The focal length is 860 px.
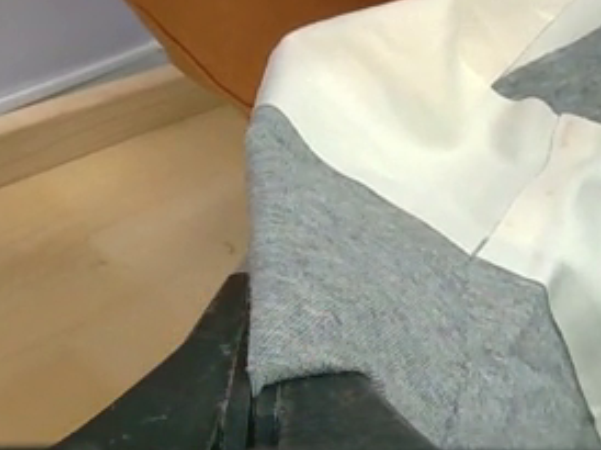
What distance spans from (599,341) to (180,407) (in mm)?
123

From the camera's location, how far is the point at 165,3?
331 millimetres

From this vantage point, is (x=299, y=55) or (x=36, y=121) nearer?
(x=299, y=55)

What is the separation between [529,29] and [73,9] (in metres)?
0.467

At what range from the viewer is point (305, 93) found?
19.2cm

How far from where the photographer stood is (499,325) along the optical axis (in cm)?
16.5

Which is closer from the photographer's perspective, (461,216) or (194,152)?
(461,216)

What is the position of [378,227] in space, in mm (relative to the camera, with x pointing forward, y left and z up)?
(166, -15, 0)

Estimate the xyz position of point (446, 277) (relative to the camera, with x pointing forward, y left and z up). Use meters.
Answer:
(0.165, -0.028, -0.010)

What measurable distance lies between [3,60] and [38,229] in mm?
142

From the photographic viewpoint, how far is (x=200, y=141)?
0.650 meters

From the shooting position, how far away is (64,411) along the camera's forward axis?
1.472 ft

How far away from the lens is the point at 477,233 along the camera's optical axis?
7.20 inches

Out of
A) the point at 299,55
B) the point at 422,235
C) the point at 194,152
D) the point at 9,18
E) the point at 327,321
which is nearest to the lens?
the point at 327,321

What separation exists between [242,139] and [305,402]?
1.929 feet

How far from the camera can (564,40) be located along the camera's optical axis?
0.234 metres

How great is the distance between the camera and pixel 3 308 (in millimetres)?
482

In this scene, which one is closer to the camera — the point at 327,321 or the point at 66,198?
the point at 327,321

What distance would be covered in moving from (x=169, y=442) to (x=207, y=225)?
50.9cm

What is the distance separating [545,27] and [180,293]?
346 millimetres

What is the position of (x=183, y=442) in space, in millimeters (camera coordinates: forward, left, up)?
(79, 11, -20)

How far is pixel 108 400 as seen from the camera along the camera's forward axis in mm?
464

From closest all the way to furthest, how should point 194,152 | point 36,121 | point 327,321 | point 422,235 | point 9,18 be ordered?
1. point 327,321
2. point 422,235
3. point 36,121
4. point 9,18
5. point 194,152
